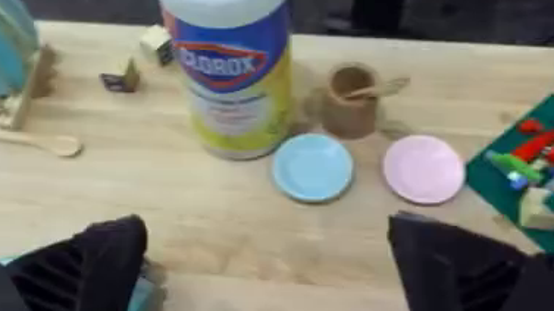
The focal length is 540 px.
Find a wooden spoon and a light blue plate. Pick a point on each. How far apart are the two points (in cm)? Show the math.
Wooden spoon: pixel (59, 144), depth ≈ 58.1 cm
Light blue plate: pixel (313, 167), depth ≈ 54.3 cm
Gap across the image ≈ 27.2 cm
Depth gap = 58.1 − 54.3 = 3.8 cm
Total distance = √(gap across the image² + depth gap²) = √(27.2² + 3.8²) = 27.5 cm
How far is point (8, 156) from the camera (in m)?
0.58
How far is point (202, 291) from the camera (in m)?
0.50
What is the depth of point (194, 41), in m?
0.42
